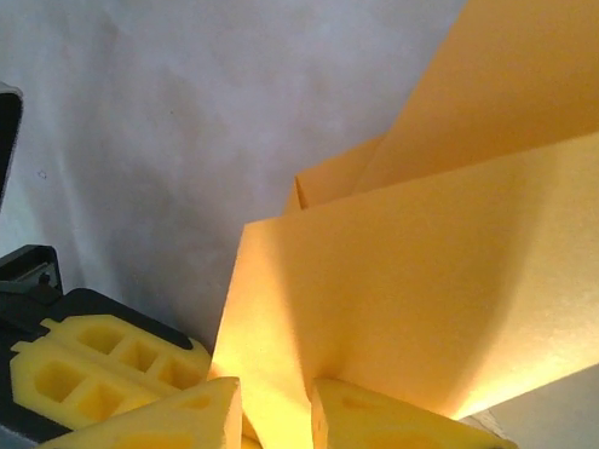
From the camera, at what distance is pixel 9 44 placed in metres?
0.193

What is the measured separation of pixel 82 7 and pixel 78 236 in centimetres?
8.3

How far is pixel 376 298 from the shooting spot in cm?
8.1

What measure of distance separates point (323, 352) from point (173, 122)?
0.272ft

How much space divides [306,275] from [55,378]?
70 millimetres

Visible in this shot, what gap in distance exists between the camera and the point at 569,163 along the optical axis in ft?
0.217

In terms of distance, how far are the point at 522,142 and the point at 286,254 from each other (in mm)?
43

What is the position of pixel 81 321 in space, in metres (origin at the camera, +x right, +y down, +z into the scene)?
(-0.060, 0.027, 0.127)

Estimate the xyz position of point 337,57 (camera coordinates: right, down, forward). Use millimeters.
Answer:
(8, -36, 102)

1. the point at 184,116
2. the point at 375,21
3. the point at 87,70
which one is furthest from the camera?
the point at 87,70

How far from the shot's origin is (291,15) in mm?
108

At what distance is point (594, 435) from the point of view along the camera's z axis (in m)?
0.084

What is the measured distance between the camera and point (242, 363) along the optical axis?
0.337ft

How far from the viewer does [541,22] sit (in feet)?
0.250

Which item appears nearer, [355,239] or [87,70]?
[355,239]

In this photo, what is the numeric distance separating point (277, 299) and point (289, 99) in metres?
0.049

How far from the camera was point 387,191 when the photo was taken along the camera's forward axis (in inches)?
2.93

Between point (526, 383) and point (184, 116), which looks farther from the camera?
point (184, 116)

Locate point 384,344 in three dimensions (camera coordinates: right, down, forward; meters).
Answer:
(0.015, 0.021, 0.084)

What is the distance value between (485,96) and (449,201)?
2.3 cm

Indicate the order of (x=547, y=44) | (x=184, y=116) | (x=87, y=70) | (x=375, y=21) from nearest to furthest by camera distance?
(x=547, y=44), (x=375, y=21), (x=184, y=116), (x=87, y=70)

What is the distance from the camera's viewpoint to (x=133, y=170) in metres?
0.152

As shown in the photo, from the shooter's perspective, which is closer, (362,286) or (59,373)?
(362,286)
